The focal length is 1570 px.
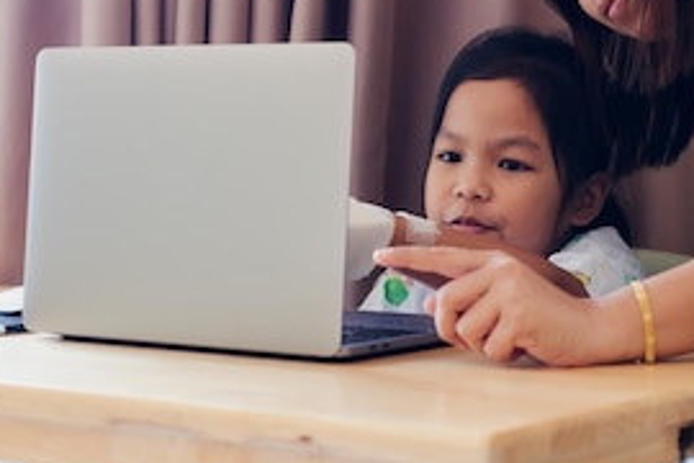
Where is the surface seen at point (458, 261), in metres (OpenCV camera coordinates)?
(0.07, 0.02, 0.99)

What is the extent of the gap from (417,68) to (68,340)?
835 mm

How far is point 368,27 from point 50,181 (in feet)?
2.36

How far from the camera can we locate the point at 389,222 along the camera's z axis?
119 cm

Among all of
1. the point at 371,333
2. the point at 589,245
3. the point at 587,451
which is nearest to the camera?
the point at 587,451

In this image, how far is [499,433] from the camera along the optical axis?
0.69 metres

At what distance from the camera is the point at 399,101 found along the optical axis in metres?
1.84

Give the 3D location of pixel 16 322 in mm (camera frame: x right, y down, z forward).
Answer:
(-246, 68, 1181)

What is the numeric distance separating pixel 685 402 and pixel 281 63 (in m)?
0.34

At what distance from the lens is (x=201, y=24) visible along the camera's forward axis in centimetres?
174

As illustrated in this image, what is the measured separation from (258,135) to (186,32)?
2.46ft

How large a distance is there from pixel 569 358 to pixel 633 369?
0.04 meters

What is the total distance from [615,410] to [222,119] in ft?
1.17

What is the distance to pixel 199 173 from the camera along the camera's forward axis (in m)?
1.02

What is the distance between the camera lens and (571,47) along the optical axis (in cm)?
166

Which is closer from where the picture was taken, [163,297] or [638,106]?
[163,297]

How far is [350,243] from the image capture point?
1.15 m

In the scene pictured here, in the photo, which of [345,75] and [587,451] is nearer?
[587,451]

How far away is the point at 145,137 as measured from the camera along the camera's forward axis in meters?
1.05

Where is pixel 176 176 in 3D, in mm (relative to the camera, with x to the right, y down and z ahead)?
(-112, -36, 1032)

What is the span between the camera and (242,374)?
923 millimetres

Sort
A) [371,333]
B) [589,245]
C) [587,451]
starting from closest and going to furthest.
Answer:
[587,451] → [371,333] → [589,245]
